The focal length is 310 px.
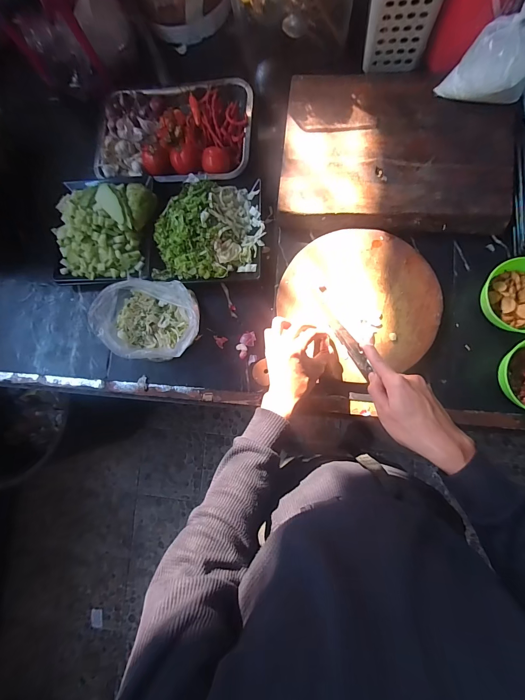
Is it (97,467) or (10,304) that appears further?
(97,467)

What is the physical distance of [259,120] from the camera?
605 mm

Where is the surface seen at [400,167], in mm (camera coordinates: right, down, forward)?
(232, -307, 524)

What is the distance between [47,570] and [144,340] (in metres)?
1.486

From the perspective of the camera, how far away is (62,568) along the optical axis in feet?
4.505

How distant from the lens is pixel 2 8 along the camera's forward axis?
0.502m

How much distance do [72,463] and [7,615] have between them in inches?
30.53

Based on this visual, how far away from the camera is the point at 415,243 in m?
0.533

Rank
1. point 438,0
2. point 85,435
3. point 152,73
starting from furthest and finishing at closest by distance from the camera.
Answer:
point 85,435 > point 152,73 > point 438,0

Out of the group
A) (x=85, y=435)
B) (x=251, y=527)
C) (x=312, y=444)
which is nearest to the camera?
(x=251, y=527)

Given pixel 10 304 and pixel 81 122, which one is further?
pixel 81 122

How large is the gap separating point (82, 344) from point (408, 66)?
78.2 cm

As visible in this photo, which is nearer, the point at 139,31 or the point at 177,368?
the point at 177,368

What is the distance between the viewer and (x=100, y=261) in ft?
1.849

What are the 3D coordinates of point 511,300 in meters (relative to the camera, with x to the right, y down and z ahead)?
(0.377, -0.075, 0.472)

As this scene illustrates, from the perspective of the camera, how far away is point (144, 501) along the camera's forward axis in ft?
4.492

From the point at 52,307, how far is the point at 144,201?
275mm

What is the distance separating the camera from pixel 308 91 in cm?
56.5

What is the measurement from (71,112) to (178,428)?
1132 millimetres

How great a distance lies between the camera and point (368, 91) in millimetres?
548

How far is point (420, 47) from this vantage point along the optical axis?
1.741 ft

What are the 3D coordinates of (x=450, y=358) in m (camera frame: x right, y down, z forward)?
(0.305, 0.013, 0.507)
